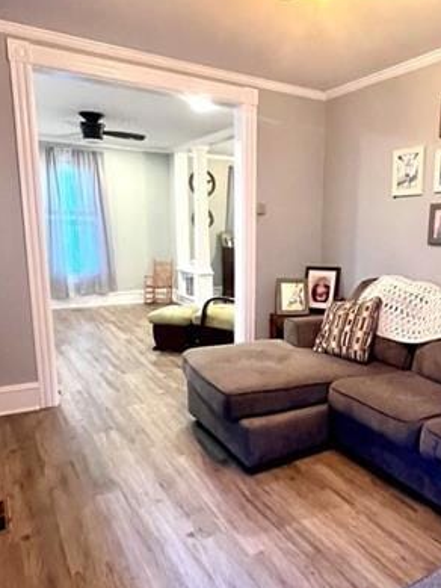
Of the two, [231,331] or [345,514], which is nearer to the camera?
[345,514]

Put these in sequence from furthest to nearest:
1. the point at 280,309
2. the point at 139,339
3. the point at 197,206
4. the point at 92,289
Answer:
the point at 92,289 > the point at 197,206 > the point at 139,339 > the point at 280,309

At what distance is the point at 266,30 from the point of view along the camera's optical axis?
9.36ft

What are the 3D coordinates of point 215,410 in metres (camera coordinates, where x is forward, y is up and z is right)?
(2.62, -0.65, -0.01)

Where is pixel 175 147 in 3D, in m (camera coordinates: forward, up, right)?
(7.22, 2.10, -0.57)

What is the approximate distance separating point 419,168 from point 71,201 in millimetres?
5331

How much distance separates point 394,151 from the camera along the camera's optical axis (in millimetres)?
3390

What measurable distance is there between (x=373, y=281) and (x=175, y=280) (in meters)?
4.65

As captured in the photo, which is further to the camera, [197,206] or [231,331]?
[197,206]

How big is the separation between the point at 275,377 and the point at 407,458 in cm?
81

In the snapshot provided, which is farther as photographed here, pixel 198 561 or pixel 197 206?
pixel 197 206

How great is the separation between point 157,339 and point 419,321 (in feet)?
9.13

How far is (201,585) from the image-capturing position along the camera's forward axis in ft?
5.55

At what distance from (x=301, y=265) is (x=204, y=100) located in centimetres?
154

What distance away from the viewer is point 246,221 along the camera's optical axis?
3.91m

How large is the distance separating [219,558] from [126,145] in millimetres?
6374

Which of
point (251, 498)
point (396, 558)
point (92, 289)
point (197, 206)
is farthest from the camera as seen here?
point (92, 289)

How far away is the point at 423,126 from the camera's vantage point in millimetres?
3159

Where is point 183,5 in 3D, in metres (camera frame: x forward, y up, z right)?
(2.60, 1.48, -0.16)

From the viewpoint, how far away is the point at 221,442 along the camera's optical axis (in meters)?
2.72

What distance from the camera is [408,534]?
6.16ft

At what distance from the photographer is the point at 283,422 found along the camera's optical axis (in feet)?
8.09

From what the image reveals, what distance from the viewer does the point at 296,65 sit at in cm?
346
